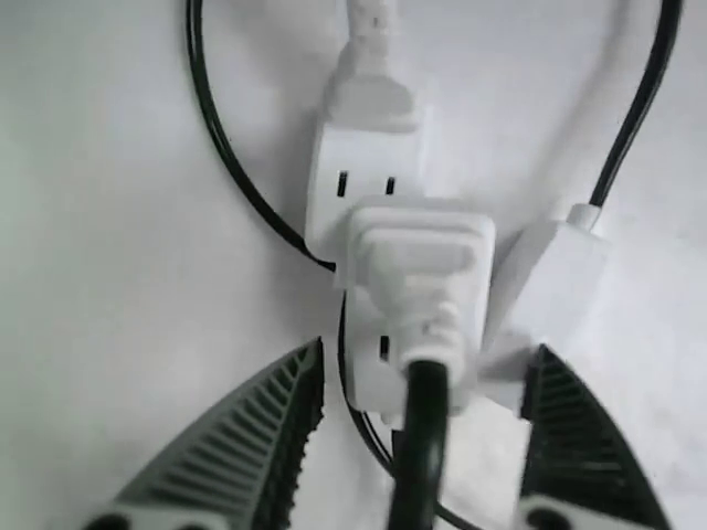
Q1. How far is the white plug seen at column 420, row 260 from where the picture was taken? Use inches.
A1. 4.3 in

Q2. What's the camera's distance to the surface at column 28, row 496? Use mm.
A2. 176 mm

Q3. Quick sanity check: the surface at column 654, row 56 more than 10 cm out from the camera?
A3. yep

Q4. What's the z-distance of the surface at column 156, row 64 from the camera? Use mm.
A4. 151 mm

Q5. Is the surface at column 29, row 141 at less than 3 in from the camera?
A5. nope

